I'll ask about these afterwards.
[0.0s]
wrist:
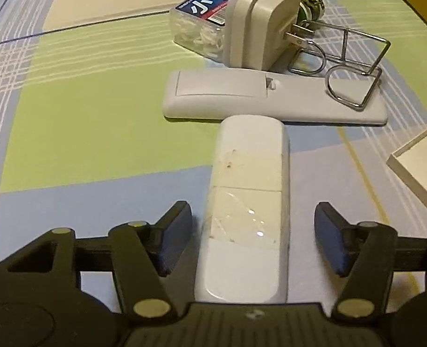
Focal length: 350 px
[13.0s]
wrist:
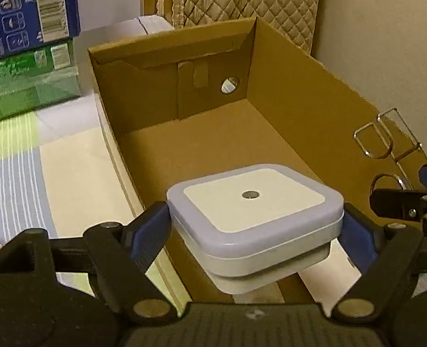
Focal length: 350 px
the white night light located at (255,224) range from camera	12.2 cm
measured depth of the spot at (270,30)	37.9 cm
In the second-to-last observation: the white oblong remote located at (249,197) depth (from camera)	16.5 cm
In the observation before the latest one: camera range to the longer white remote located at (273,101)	20.6 cm
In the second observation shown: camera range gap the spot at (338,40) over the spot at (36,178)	48.0 cm
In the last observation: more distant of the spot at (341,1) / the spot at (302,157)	the spot at (341,1)
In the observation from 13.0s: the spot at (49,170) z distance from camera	38.8 cm
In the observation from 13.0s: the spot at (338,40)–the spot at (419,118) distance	31.2 cm
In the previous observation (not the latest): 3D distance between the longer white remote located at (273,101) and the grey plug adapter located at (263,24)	4.8 cm
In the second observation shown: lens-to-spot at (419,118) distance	74.1 cm
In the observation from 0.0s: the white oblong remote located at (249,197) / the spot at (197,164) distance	4.6 cm
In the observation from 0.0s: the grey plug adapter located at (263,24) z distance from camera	19.4 cm
